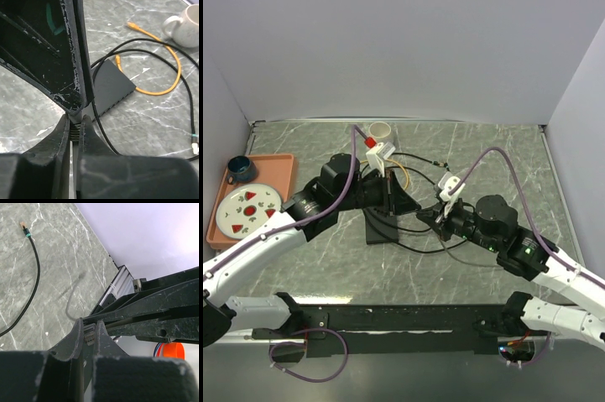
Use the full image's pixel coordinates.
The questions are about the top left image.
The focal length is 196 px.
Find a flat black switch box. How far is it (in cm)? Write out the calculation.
Pixel: (111, 82)
Opposite edges: (95, 78), (118, 101)
Size in the image = sqrt((118 - 95)^2 + (101 - 78)^2) = 33 px
Physical size ≈ 7.6 cm
Distance = focal length * physical size / size in the image = 196 * 7.6 / 33 = 45.1 cm
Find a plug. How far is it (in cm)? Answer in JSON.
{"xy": [194, 150], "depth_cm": 41.1}
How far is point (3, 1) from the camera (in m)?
0.104
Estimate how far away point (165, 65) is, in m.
0.514
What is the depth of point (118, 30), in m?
0.563
